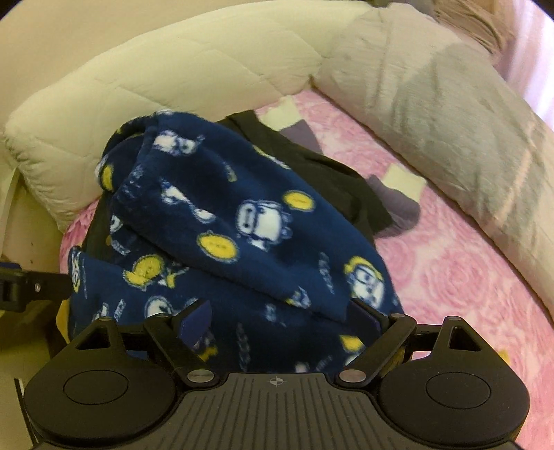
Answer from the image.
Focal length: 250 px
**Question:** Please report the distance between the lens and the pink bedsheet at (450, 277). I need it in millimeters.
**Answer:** 348 mm

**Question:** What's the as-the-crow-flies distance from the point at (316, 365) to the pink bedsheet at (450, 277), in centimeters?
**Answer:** 28.4 cm

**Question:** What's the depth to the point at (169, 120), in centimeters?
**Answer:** 24.1 cm

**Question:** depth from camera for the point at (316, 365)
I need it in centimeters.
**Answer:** 21.3 cm

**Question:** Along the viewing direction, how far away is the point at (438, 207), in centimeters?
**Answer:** 41.4 cm

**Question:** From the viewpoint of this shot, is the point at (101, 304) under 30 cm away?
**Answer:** Yes

